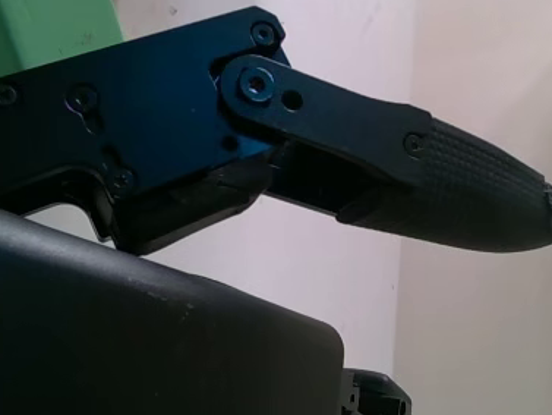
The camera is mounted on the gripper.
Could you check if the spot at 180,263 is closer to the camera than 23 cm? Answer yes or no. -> No
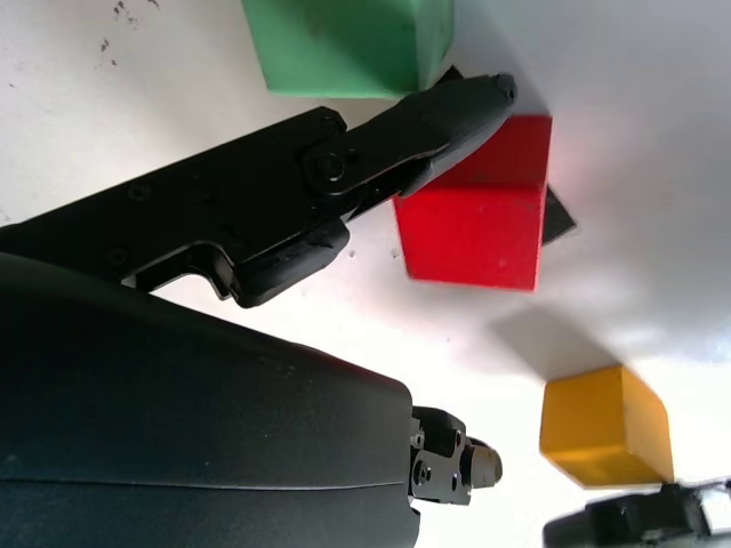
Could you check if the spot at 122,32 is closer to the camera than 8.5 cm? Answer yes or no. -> No
